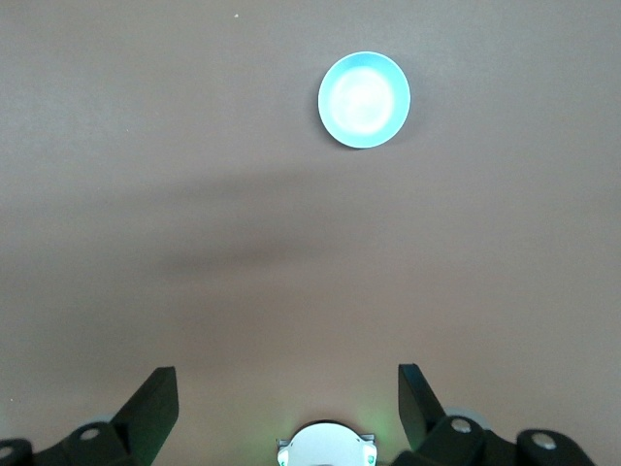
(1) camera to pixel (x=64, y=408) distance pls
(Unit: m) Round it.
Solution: About 0.71 metres
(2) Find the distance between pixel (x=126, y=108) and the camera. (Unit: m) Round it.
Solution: About 0.54 metres
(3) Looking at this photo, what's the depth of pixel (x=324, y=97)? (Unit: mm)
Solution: About 515 millimetres
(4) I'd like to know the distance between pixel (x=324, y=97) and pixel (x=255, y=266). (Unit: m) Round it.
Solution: About 0.28 metres
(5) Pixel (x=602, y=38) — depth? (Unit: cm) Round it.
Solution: About 49 centimetres
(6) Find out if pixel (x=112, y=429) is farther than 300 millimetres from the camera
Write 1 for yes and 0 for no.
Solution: 0
